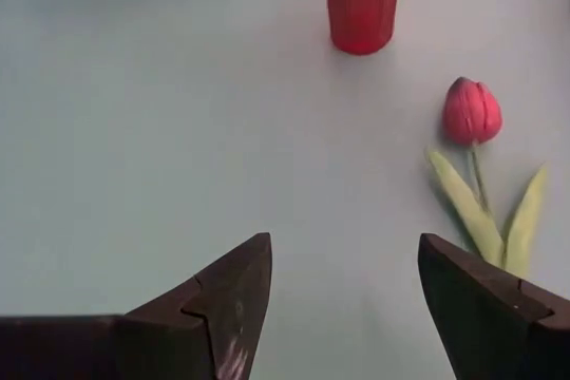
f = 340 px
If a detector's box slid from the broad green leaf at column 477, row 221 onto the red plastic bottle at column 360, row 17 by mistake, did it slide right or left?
left

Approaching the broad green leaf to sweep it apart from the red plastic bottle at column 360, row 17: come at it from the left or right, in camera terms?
left

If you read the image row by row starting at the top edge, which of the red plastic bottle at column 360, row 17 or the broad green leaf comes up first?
the red plastic bottle

